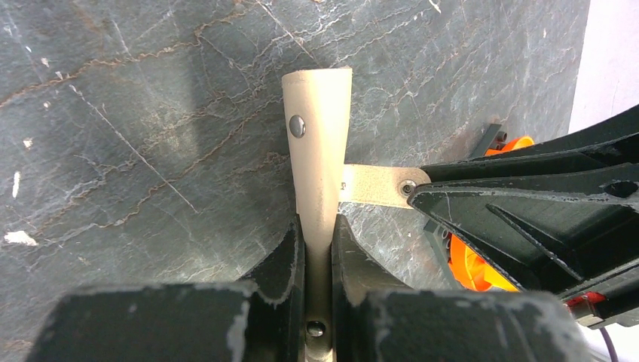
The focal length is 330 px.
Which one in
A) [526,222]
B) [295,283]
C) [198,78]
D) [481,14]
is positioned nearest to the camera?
[295,283]

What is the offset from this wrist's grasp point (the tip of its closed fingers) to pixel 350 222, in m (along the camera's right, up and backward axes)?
(0.018, -0.006, -0.053)

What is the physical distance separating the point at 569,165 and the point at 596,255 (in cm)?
4.0

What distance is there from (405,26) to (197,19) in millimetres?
125

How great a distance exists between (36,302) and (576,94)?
1.993 feet

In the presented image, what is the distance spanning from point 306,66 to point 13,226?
0.124 meters

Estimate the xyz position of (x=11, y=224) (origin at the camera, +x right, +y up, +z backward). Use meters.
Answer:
(-0.096, -0.013, -0.099)

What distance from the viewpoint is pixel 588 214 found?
134 mm

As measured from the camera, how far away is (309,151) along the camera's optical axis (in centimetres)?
9.8

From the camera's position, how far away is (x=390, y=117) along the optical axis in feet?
0.670

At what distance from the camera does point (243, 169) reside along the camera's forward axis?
14.6 centimetres

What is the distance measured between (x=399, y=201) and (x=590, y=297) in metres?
0.093

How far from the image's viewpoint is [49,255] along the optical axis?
107 mm

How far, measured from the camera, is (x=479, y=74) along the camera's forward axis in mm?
266

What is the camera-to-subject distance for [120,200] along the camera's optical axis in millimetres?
117

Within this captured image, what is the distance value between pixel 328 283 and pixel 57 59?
0.338ft

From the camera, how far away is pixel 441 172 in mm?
165

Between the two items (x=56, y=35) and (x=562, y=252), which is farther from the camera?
(x=562, y=252)

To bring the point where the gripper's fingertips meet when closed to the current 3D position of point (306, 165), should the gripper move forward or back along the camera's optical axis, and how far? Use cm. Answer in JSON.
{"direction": "back", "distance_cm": 5.0}

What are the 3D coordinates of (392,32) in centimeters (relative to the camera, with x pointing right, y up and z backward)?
(3.9, 8.6, -18.7)

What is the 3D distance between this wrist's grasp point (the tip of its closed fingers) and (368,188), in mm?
31

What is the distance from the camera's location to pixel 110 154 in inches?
4.38

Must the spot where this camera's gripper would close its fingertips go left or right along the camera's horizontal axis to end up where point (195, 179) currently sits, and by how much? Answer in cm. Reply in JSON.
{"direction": "left", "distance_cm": 5.1}

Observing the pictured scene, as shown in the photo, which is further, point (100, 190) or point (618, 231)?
point (618, 231)

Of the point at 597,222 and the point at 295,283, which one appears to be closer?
the point at 295,283

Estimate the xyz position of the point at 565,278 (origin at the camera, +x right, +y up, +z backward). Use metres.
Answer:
(0.108, -0.043, -0.145)

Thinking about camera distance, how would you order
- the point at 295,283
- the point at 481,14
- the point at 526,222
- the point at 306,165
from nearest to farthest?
1. the point at 295,283
2. the point at 306,165
3. the point at 526,222
4. the point at 481,14
